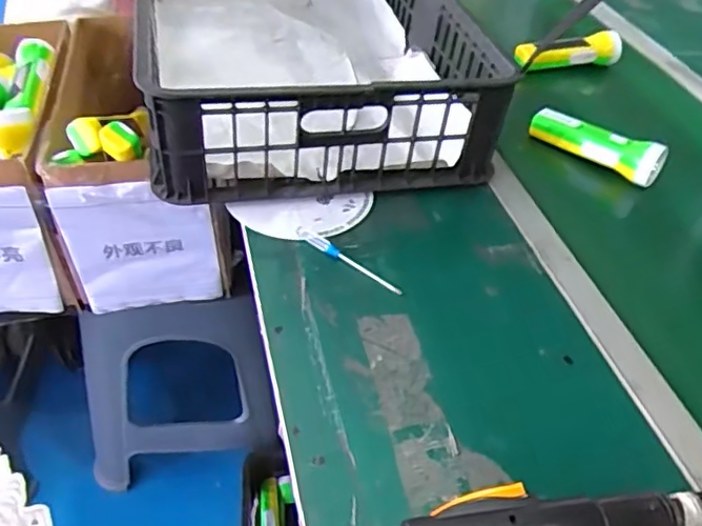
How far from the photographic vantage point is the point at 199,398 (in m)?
1.465

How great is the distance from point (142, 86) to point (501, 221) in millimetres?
408

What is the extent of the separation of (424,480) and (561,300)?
0.249 m

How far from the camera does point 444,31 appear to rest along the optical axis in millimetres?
853

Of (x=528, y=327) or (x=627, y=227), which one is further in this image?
(x=627, y=227)

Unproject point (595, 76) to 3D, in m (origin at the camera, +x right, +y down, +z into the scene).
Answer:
(0.416, -0.317, 1.064)

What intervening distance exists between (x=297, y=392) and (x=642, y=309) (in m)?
0.869

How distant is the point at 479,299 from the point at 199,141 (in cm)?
31.8

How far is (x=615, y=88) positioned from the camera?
105.9 cm

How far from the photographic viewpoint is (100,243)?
79.2 cm

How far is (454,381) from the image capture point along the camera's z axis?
1.788ft

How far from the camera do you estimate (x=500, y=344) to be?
0.578 m

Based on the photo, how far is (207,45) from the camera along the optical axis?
90.5cm

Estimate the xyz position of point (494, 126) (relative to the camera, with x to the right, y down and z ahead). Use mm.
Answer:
(164, -156, 716)

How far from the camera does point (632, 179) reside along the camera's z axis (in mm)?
798

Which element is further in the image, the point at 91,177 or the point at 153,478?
the point at 153,478

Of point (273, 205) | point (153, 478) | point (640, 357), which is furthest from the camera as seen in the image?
point (153, 478)

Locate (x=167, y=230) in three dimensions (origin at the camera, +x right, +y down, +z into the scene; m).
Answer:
(-0.234, -0.041, 0.800)

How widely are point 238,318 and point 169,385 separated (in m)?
0.596

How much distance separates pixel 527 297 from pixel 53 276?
0.600 metres

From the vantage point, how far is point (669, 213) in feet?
3.591

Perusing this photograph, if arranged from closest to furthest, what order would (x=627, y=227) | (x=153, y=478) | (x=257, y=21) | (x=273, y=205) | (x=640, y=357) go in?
(x=640, y=357) < (x=273, y=205) < (x=257, y=21) < (x=627, y=227) < (x=153, y=478)

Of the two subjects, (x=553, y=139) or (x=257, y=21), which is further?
(x=257, y=21)
